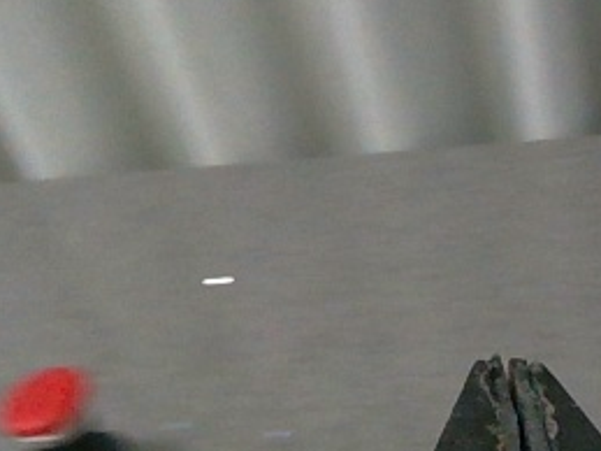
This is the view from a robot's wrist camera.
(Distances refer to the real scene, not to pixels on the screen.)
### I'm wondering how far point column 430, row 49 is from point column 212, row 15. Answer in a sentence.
The distance is about 158 mm.

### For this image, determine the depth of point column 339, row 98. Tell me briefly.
Looks like 696 mm.

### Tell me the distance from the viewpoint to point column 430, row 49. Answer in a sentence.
Point column 430, row 49 sits about 648 mm away.

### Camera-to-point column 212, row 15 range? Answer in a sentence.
The depth is 665 mm.

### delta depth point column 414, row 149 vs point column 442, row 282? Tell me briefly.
Around 141 mm deeper.

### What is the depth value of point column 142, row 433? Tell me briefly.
Roughly 498 mm.

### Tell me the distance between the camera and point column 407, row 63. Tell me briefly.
646 mm or so.

